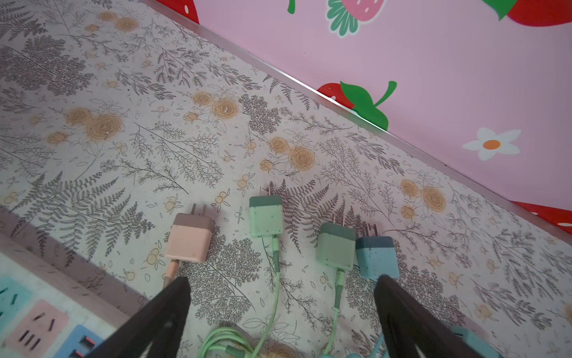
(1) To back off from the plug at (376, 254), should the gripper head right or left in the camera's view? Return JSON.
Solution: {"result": "left"}
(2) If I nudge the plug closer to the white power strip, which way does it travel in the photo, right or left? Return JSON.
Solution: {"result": "left"}
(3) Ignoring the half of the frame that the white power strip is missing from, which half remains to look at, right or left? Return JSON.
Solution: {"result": "left"}
